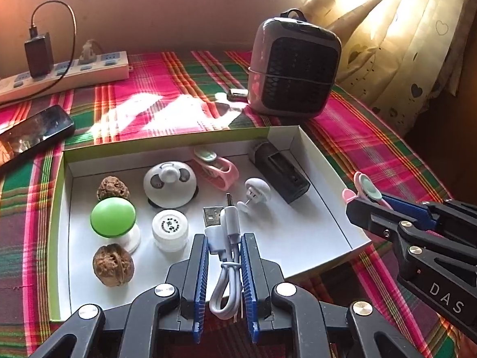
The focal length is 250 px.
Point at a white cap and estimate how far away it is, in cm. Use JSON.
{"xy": [170, 226], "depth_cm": 17.5}
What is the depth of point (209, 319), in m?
0.15
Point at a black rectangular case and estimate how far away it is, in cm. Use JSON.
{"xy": [282, 173], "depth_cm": 22.7}
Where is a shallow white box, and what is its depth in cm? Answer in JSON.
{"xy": [328, 209], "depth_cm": 23.1}
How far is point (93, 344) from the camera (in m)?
0.05
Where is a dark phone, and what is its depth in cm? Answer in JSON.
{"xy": [16, 145], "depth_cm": 21.5}
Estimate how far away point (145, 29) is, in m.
0.44
